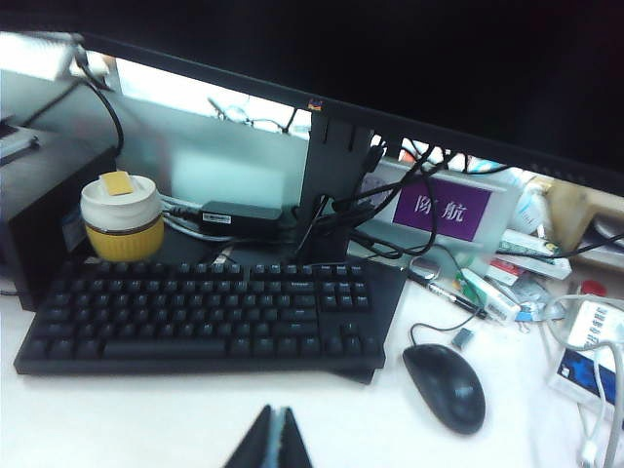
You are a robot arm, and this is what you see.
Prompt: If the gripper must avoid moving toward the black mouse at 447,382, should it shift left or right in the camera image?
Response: Left

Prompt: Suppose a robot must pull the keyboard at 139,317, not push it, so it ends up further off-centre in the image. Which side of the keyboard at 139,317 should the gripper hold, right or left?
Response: Left

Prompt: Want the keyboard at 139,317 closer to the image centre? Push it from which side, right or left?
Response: Left

